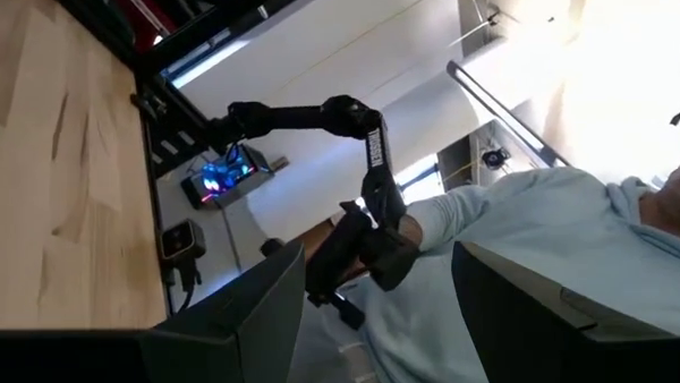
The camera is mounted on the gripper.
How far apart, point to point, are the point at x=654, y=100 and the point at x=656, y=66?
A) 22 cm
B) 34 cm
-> A)
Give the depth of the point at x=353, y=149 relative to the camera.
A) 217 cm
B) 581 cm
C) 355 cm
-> C)
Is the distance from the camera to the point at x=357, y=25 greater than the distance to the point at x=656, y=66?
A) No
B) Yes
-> B)
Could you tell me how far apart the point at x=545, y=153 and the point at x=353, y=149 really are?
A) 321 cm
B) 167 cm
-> B)
